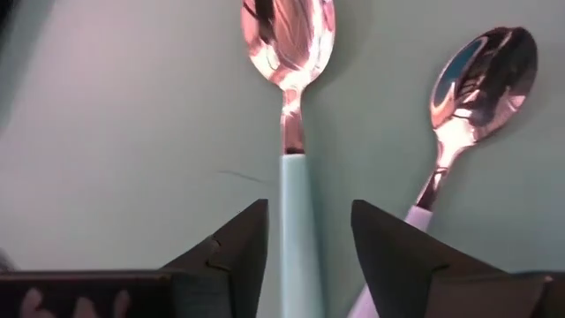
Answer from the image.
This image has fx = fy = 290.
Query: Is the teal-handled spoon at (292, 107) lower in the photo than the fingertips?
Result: no
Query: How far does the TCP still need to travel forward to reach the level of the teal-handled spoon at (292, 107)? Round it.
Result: 1 inch
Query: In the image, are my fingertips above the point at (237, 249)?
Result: yes
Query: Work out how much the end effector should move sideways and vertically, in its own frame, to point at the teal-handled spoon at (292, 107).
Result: left by 0.3 inches and up by 1.4 inches
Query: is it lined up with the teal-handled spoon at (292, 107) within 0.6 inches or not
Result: no
